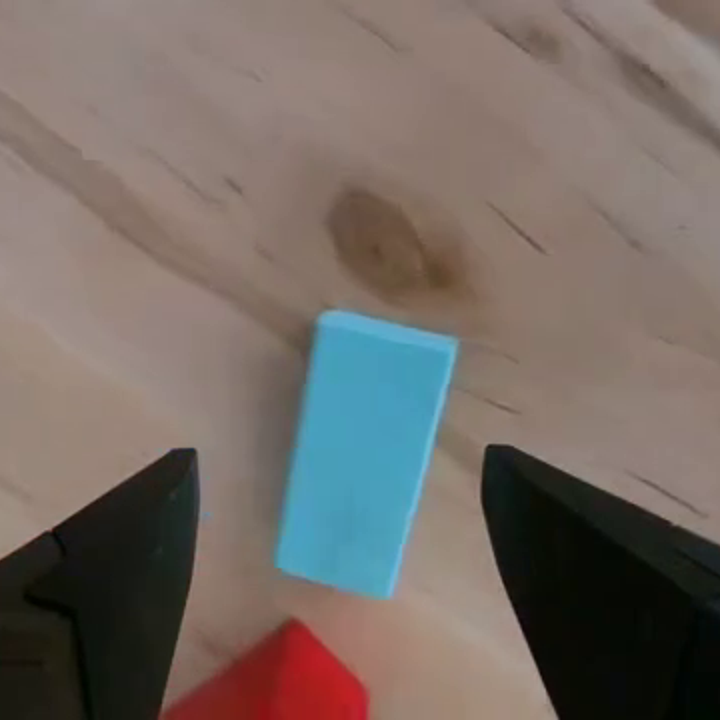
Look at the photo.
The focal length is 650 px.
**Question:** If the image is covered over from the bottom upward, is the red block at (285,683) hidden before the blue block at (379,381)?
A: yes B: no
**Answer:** A

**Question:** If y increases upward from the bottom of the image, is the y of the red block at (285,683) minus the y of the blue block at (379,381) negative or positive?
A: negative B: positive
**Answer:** A

